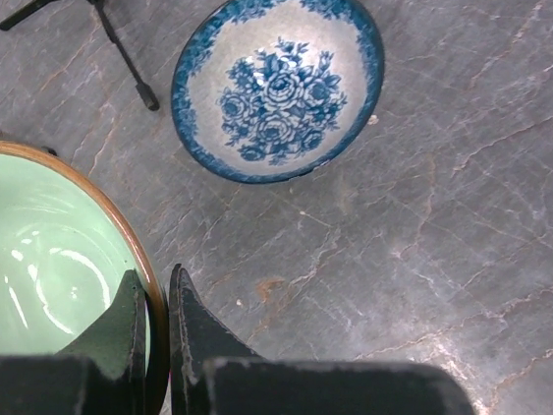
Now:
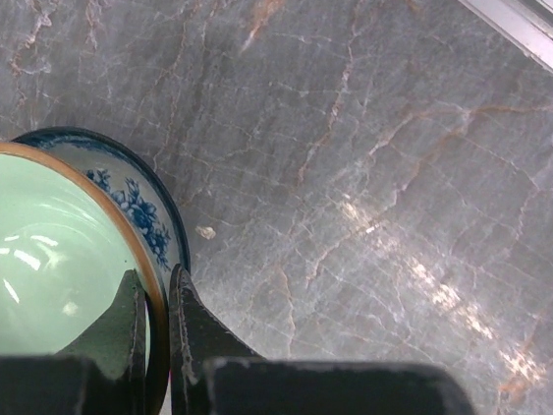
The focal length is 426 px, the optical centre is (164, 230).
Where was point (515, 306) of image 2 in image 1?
out of view
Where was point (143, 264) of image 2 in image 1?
moved
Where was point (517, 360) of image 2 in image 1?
out of view
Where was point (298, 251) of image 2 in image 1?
[452, 144]
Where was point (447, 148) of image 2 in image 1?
out of view
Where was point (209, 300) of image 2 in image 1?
[355, 176]
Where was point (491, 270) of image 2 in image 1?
out of view
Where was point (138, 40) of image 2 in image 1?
out of view
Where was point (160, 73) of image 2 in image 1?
out of view
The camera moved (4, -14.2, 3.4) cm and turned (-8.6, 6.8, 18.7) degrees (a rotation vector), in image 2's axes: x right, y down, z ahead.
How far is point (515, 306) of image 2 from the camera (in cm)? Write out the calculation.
Match in image 1: out of view, so can't triangulate
Estimated depth ≈ 18.7 cm
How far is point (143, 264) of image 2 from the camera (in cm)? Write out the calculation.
Match in image 1: it moved, so can't triangulate
Estimated depth ≈ 12.1 cm
